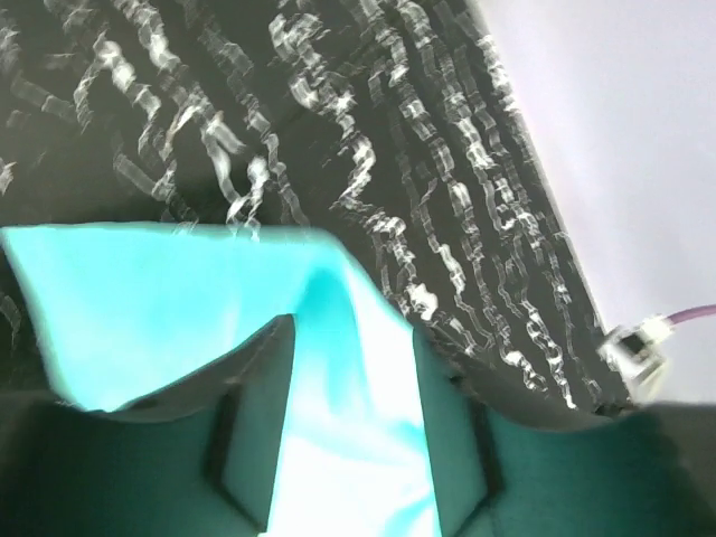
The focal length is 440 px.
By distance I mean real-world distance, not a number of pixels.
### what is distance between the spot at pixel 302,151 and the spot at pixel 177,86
105 millimetres

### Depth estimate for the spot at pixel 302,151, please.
367 millimetres

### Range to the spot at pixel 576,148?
558 millimetres

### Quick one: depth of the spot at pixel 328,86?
389 millimetres

